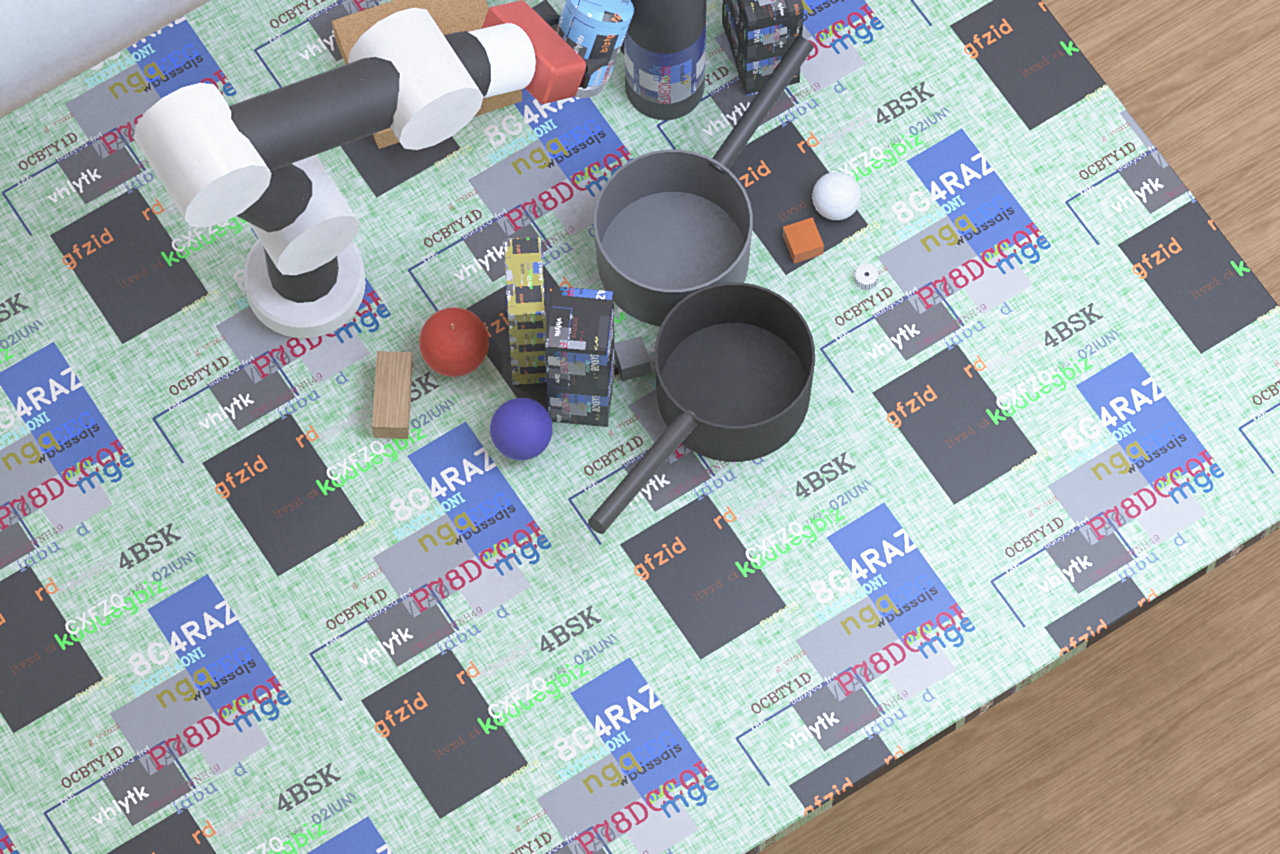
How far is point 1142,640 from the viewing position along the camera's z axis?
5992 mm

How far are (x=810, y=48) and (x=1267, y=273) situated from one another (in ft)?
3.720

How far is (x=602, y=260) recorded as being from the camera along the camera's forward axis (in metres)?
5.211

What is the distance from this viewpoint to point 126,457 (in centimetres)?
520.1

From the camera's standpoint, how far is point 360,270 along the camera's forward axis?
206.71 inches

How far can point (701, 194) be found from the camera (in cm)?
531.3

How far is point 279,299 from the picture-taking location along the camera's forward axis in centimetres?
523.6

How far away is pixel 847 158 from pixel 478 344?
0.473 m

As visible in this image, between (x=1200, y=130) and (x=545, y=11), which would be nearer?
(x=545, y=11)

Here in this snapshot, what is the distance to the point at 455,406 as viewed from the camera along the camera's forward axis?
522.4 cm

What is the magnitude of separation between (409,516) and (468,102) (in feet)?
1.543

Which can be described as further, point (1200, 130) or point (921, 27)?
point (1200, 130)

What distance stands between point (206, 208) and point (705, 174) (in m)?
0.641

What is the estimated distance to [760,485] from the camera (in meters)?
5.185

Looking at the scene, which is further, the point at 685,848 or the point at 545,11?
the point at 545,11

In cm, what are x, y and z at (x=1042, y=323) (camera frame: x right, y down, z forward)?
(43.4, -11.2, 526.1)

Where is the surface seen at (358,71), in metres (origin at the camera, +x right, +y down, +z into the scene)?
(-0.285, -0.360, 4.948)
